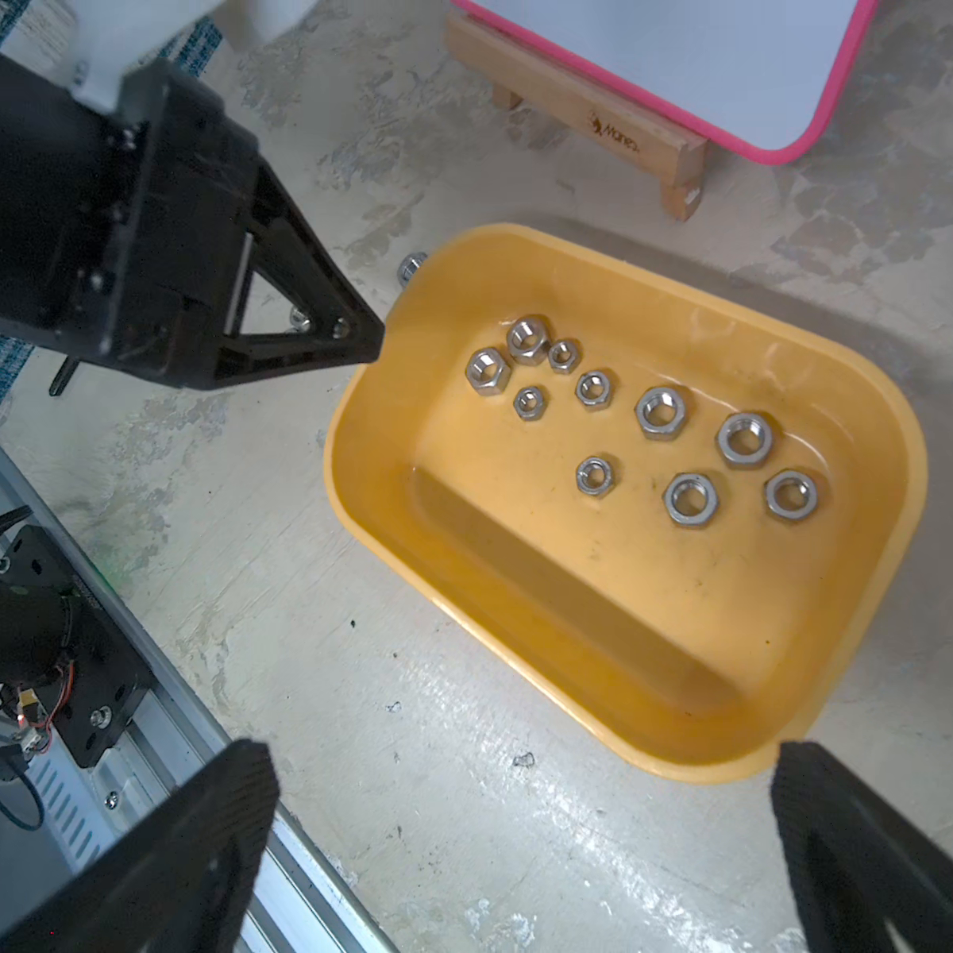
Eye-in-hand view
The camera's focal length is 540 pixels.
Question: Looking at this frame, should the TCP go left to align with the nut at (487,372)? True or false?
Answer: true

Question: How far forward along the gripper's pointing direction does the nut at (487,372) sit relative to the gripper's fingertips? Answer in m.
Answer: 0.259 m

